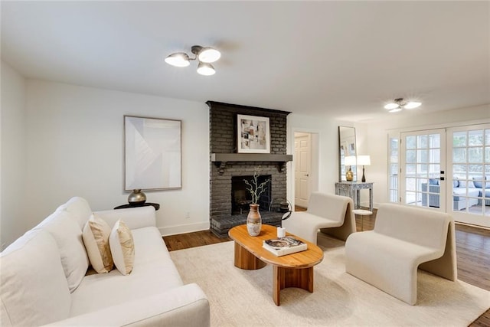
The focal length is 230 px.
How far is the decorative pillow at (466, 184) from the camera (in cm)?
436.3
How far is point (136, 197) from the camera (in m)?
3.076
